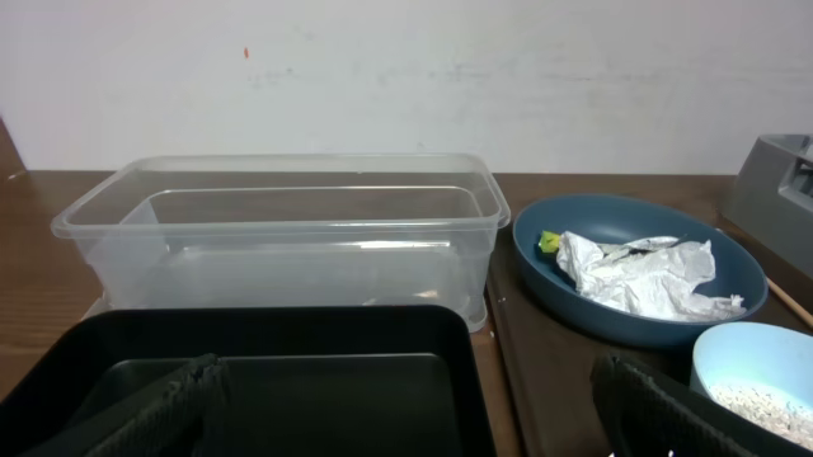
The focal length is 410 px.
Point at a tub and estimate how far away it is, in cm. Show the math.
Location: (286, 229)
Edge pixels: (58, 217), (493, 244)
Size in the image = √((493 − 58)² + (244 − 217)²) = 436 px
Actual size ≈ 31.2 cm
Depth = focal length × actual size / size in the image = 410 × 31.2 / 436 = 29.3 cm
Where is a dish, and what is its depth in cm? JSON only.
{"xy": [587, 316], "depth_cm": 31.8}
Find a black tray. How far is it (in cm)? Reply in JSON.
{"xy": [281, 380], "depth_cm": 29.2}
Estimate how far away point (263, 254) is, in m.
0.293
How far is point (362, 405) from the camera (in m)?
0.276
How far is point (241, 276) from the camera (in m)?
0.304
